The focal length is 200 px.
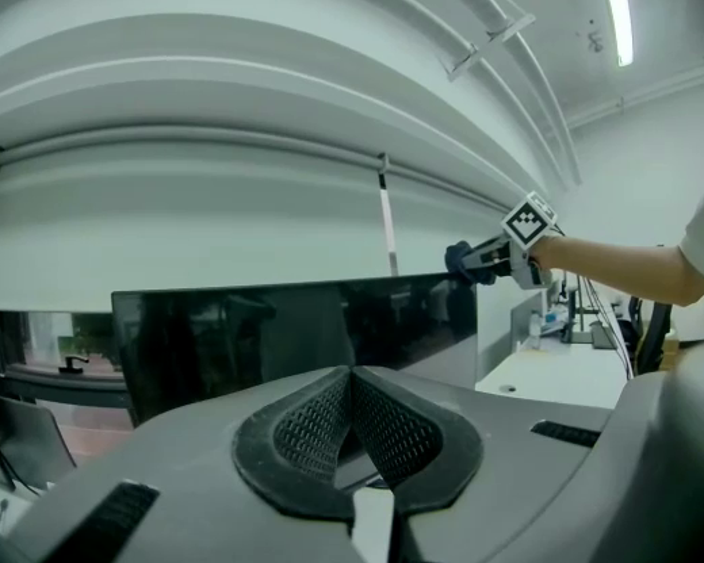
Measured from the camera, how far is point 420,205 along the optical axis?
1022 millimetres

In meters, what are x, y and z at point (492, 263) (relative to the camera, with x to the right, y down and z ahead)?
(0.265, -0.031, 0.346)

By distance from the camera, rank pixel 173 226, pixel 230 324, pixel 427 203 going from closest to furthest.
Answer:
1. pixel 230 324
2. pixel 173 226
3. pixel 427 203

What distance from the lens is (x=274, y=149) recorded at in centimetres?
65.3

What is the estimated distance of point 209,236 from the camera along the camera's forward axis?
1.779 ft

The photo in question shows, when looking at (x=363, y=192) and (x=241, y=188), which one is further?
(x=363, y=192)

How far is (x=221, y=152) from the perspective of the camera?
55.7 cm

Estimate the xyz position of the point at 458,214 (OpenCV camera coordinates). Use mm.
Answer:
(694, -428, 1210)

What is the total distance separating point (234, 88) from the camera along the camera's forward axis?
40.4 cm

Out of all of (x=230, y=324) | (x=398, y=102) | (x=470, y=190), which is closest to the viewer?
(x=230, y=324)

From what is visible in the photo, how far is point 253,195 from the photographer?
2.019 feet

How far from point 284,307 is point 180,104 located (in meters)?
0.755

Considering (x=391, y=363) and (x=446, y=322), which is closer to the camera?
(x=391, y=363)

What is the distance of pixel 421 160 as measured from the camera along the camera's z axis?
91.6 cm

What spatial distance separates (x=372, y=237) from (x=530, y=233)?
62.2 cm

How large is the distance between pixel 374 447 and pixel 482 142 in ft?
5.109

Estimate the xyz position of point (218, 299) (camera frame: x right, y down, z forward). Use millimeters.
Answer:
(-143, 21, 197)

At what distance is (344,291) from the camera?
0.273 metres

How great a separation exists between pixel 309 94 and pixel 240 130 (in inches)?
10.76

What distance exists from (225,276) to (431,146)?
3.286ft

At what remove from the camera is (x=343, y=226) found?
2.563 ft

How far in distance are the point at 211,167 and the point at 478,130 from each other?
1.363 m

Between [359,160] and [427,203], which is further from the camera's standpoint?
[427,203]
